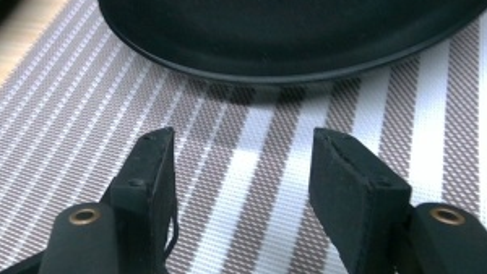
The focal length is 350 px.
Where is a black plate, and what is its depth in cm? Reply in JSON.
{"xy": [271, 10], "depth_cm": 19.2}
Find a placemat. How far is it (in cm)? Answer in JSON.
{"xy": [445, 111], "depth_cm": 14.3}
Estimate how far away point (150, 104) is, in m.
0.178
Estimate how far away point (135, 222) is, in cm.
7.0
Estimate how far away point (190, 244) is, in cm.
13.6
